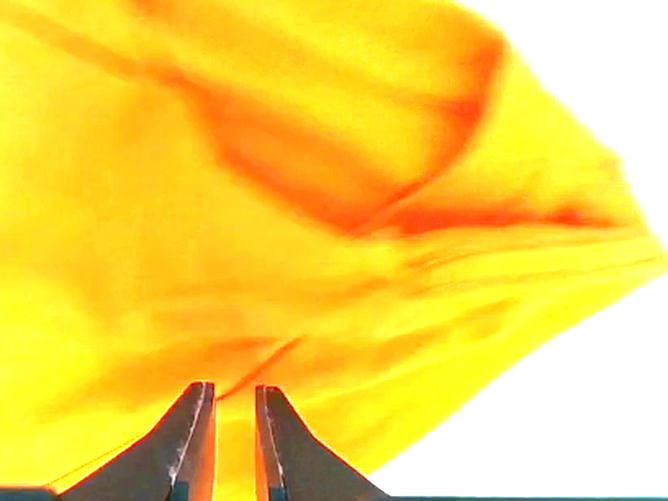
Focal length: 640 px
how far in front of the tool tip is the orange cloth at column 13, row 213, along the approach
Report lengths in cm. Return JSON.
{"value_cm": 4.9}

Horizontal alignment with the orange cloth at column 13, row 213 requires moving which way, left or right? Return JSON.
{"value": "left"}

